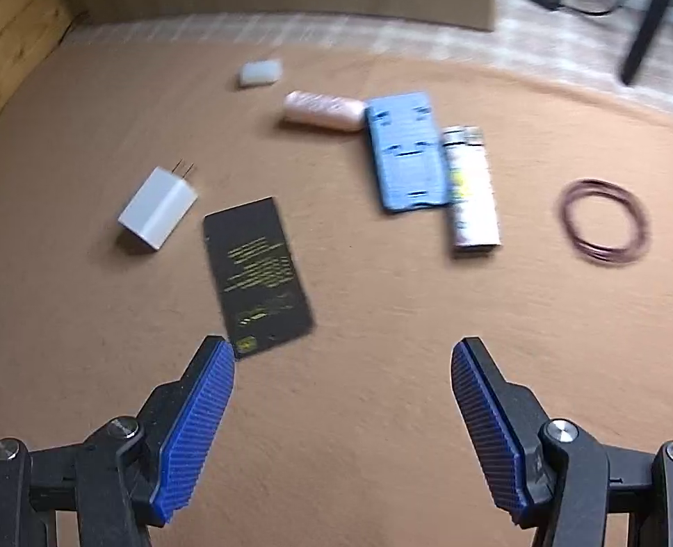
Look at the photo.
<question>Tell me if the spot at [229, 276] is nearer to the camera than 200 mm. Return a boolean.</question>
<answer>false</answer>
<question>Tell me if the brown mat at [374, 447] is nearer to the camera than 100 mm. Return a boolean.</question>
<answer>false</answer>
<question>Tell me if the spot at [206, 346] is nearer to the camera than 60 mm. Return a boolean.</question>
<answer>false</answer>
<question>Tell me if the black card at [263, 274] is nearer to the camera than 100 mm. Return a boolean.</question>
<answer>false</answer>
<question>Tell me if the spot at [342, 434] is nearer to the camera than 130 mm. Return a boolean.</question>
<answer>false</answer>
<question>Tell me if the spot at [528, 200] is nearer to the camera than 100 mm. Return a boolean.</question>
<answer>false</answer>
